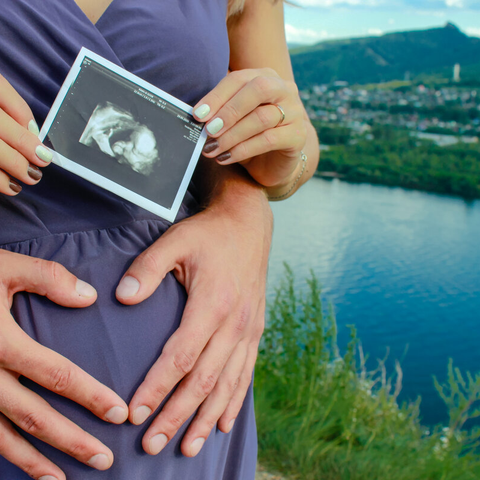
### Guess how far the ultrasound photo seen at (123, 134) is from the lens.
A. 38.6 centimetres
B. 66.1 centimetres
A

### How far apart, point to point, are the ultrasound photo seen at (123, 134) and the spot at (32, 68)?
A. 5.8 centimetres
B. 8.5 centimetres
B

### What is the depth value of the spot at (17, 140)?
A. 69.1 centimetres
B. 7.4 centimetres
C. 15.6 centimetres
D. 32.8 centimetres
D

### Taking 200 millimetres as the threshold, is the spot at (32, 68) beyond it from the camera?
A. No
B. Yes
B

